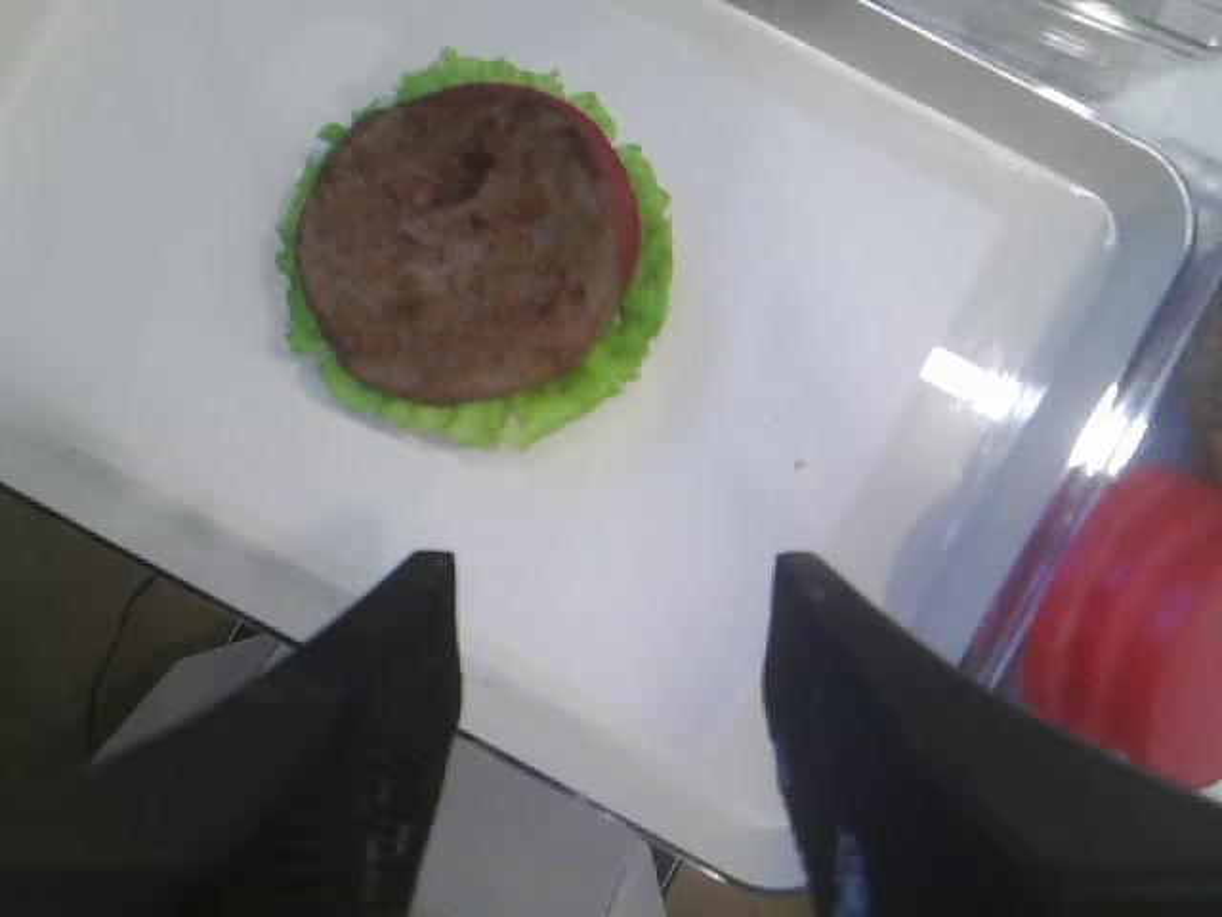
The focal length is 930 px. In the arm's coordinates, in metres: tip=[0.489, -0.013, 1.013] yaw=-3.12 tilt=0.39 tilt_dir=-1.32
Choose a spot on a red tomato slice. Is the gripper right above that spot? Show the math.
Red tomato slice: at (1135, 495)
Spot straight below the gripper: (660, 505)
Offset right in the picture ~ 0.128 m
Offset up in the picture ~ 0.007 m
Picture right, in the arm's axes = (cos(yaw), sin(yaw)) = (cos(-3.12), sin(-3.12)) = (-1.000, -0.022)
Picture up, in the arm's axes = (-sin(yaw), cos(yaw)) = (0.022, -1.000)
Move = offset right * picture right + offset up * picture up = 0.128 * (-1.000, -0.022) + 0.007 * (0.022, -1.000) = (-0.128, -0.010) m
Target = tip + move = (0.489, -0.013) + (-0.128, -0.010) = (0.361, -0.023) m
Length of the move = sqrt((-0.128)**2 + (-0.010)**2) = 0.128 m
Lined up (within 0.02 m)? 0.128 >= 0.02, so no
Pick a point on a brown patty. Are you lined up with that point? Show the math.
Brown patty: at (461, 247)
Spot straight below the gripper: (660, 505)
Offset right in the picture ~ -0.054 m
Offset up in the picture ~ 0.075 m
Picture right, in the arm's axes = (cos(yaw), sin(yaw)) = (cos(-3.12), sin(-3.12)) = (-1.000, -0.022)
Picture up, in the arm's axes = (-sin(yaw), cos(yaw)) = (0.022, -1.000)
Move = offset right * picture right + offset up * picture up = -0.054 * (-1.000, -0.022) + 0.075 * (0.022, -1.000) = (0.056, -0.074) m
Target = tip + move = (0.489, -0.013) + (0.056, -0.074) = (0.545, -0.087) m
Length of the move = sqrt(0.056**2 + (-0.074)**2) = 0.093 m
Lined up (within 0.02 m)? 0.093 >= 0.02, so no
